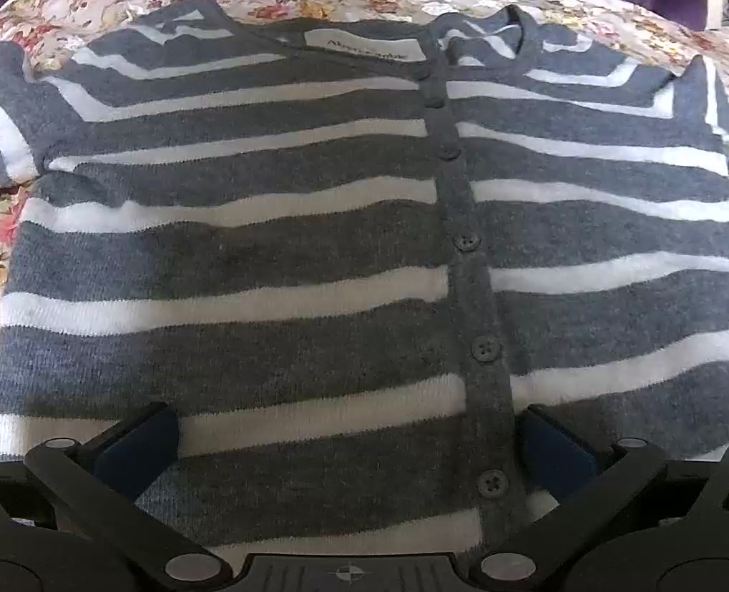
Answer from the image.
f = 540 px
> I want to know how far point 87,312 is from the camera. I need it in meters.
around 0.15 m
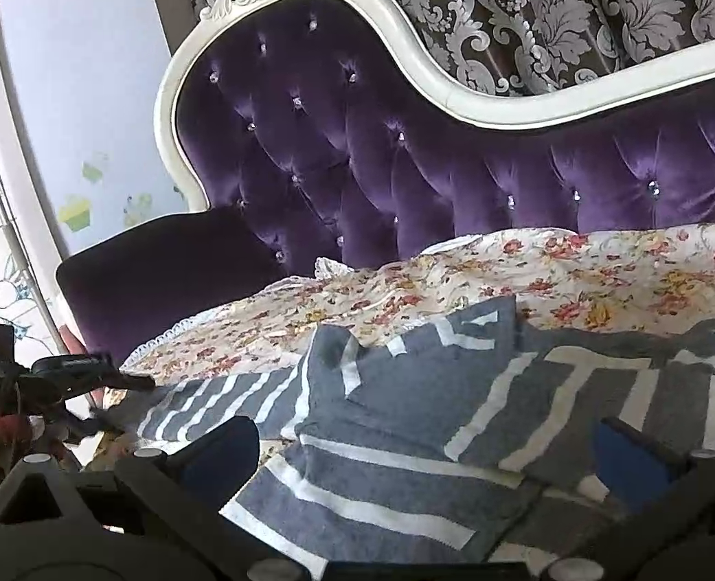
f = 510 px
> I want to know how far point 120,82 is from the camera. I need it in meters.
around 0.89 m
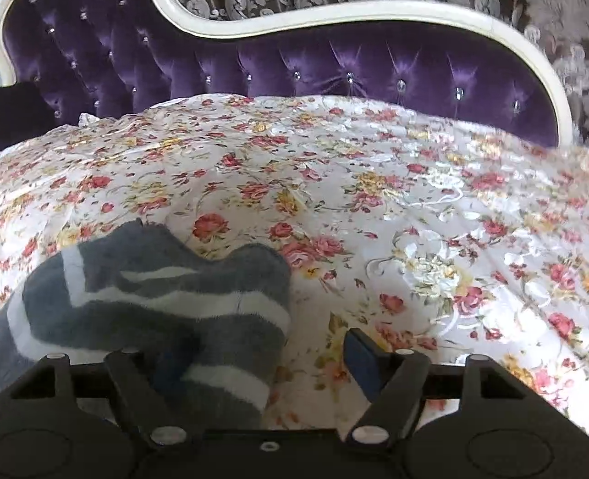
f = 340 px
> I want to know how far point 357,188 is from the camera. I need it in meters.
around 0.28 m
